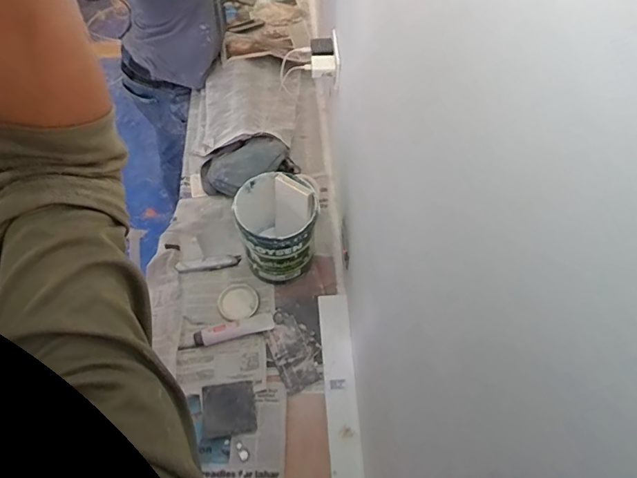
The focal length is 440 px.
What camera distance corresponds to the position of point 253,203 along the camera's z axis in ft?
3.735

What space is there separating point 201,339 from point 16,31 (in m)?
0.855

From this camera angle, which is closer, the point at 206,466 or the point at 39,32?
the point at 39,32

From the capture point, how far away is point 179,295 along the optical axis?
1.060 m

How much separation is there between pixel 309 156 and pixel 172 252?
0.503 metres

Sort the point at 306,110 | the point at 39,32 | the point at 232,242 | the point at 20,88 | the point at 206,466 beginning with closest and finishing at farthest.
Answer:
the point at 39,32 < the point at 20,88 < the point at 206,466 < the point at 232,242 < the point at 306,110

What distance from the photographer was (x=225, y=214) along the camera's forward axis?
118.3 cm

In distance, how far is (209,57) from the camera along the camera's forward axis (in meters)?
1.372

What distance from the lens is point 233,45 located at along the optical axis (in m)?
1.456

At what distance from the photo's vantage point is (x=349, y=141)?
0.986 m

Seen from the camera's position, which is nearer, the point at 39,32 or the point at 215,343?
the point at 39,32

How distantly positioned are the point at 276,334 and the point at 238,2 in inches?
54.15

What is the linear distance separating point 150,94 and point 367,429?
47.89 inches

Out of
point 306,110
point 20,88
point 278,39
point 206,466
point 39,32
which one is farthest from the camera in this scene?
point 278,39

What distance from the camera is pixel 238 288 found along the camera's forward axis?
42.65 inches

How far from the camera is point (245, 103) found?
51.29 inches

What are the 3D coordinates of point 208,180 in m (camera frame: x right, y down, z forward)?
(-0.301, -0.160, 1.204)

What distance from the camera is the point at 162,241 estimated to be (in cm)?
111.0

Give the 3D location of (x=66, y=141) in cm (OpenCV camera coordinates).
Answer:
(-14.9, -5.8, 26.1)

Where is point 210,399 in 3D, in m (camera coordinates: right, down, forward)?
(-0.228, 0.338, 0.928)

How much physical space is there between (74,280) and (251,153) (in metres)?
0.980

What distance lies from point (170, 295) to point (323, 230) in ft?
1.414

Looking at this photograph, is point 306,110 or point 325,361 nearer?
point 325,361
